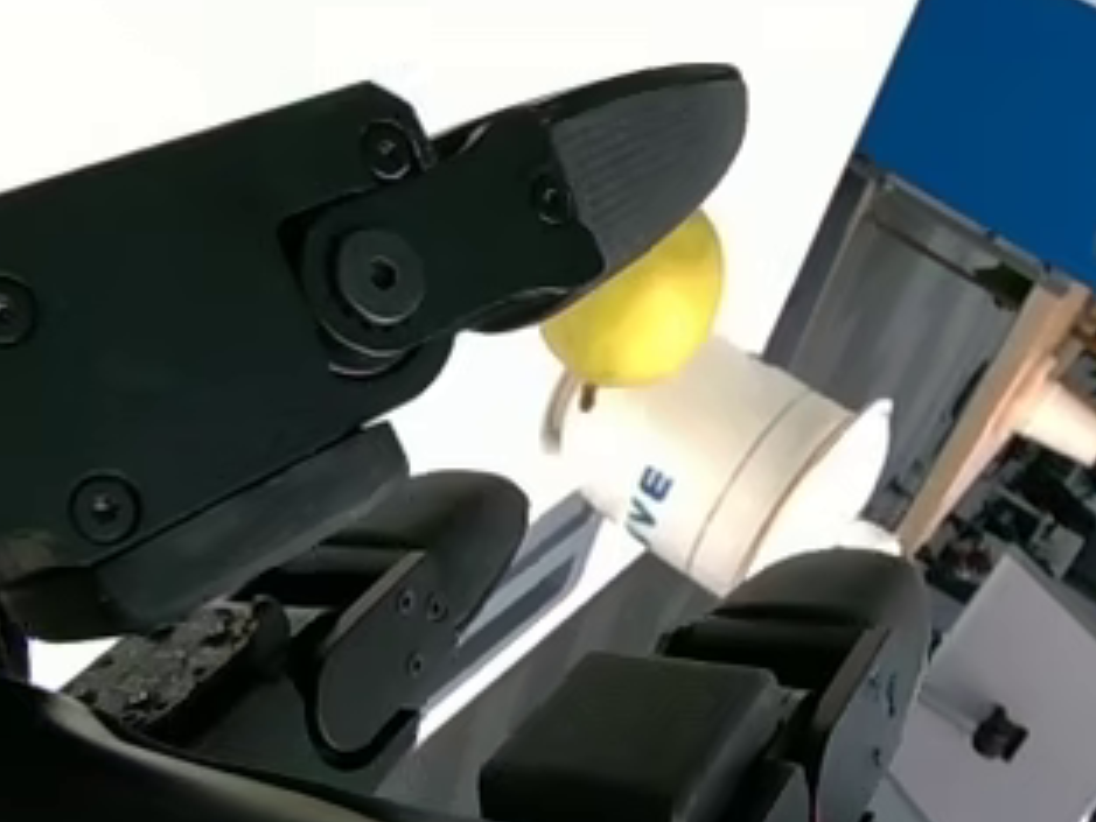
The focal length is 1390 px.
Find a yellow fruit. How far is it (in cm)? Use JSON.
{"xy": [632, 334], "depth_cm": 42.0}
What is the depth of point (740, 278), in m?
0.657
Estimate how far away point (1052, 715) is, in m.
1.699
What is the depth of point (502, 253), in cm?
8.9
